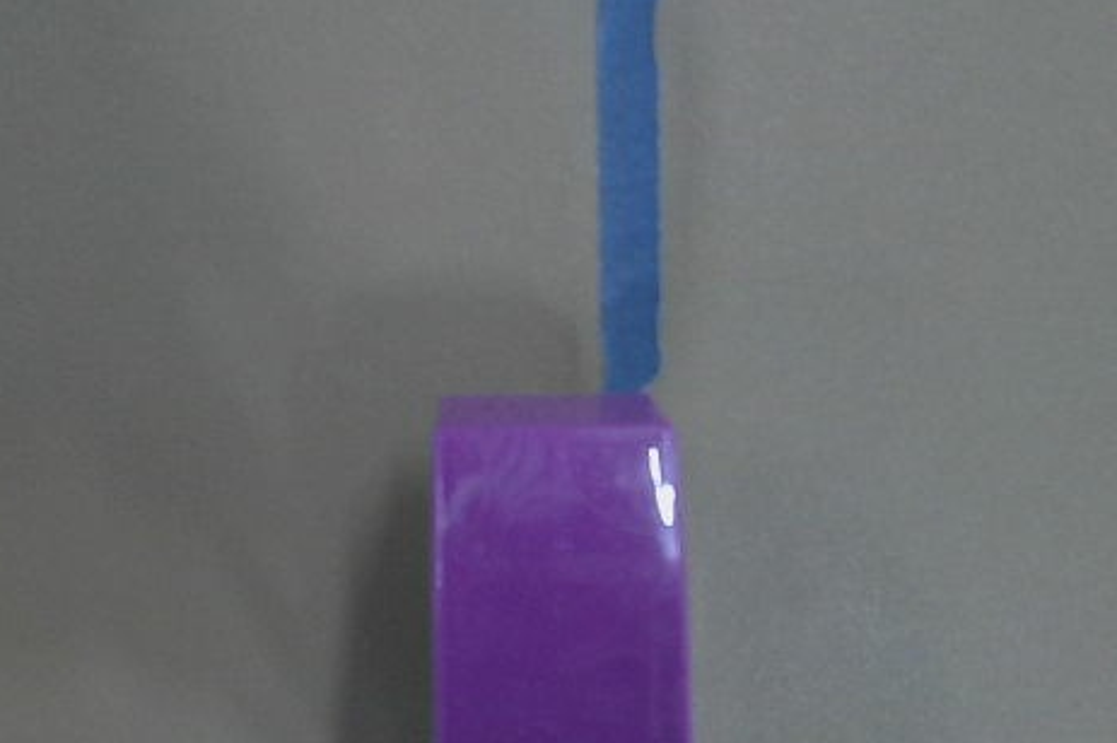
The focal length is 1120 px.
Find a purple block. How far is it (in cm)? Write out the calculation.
Position in the image: (563, 616)
Opposite edges: (437, 660), (686, 656)
Size in the image = sqrt((686 - 437)^2 + (660 - 656)^2) = 249 px
Real size: about 3.0 cm
Distance = focal length * real size / size in the image = 1120 * 3.0 / 249 = 13.5 cm
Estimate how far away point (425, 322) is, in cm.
18.2
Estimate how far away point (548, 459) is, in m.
0.137
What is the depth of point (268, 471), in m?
0.184
